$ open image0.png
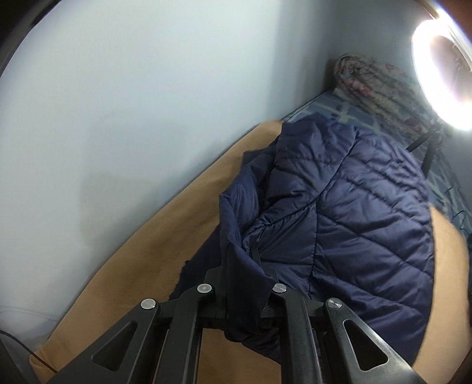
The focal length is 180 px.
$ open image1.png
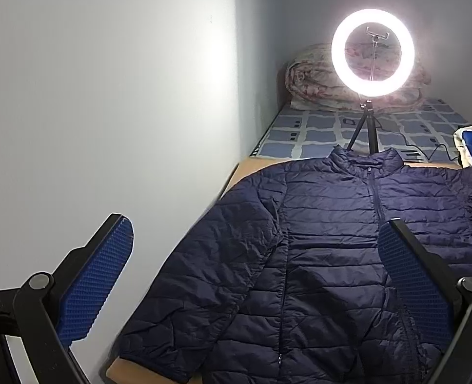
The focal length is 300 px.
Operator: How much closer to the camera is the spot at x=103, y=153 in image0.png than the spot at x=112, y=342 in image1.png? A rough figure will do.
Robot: 31 cm
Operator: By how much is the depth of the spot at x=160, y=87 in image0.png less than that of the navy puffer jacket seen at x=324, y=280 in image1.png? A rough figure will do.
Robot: 35 cm
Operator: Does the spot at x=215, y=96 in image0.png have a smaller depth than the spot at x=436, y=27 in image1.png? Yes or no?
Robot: Yes
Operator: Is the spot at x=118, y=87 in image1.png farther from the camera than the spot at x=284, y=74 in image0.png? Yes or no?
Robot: Yes
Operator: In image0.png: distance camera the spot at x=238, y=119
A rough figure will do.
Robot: 25 cm
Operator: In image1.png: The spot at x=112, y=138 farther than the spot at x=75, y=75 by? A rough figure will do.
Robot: 9 cm
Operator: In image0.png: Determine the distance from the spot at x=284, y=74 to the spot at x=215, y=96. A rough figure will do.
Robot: 21 cm
